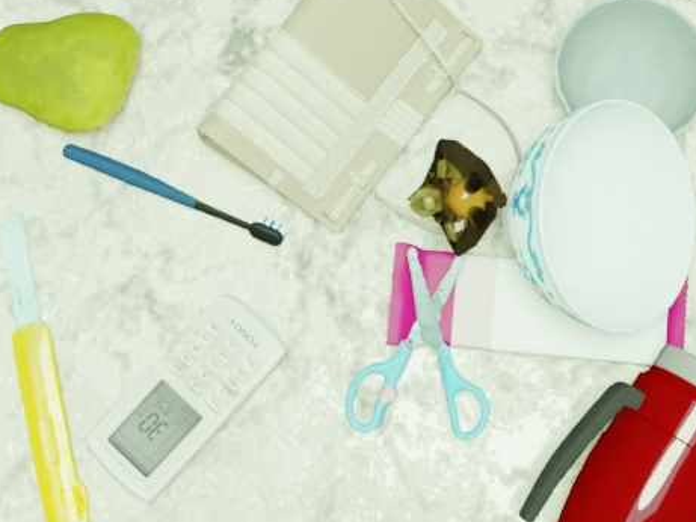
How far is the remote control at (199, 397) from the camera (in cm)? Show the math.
Opposite edges: (258, 316), (112, 475)
Physical span parallel to the image plane ≈ 14.2 cm
Span in pixels = √((258 - 112)² + (475 - 316)²) = 216 px
Focal length ≈ 1390 px
Depth = focal length × physical span / span in pixels = 1390 × 14.2 / 216 = 91.4 cm
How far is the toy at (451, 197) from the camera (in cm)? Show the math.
Opposite edges: (469, 149), (421, 216)
Physical span parallel to the image plane ≈ 5.3 cm
Span in pixels = √((469 - 421)² + (216 - 149)²) = 82 px
Depth = focal length × physical span / span in pixels = 1390 × 5.3 / 82 = 89.8 cm
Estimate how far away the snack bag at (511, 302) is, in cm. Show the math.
Opposite edges: (390, 291), (686, 316)
Physical span parallel to the image plane ≈ 19.7 cm
Span in pixels = √((686 - 390)² + (316 - 291)²) = 297 px
Depth = focal length × physical span / span in pixels = 1390 × 19.7 / 297 = 92.2 cm
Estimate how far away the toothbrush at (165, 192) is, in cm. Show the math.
Opposite edges: (64, 147), (283, 240)
Physical span parallel to the image plane ≈ 16.3 cm
Span in pixels = √((283 - 64)² + (240 - 147)²) = 238 px
Depth = focal length × physical span / span in pixels = 1390 × 16.3 / 238 = 95.2 cm
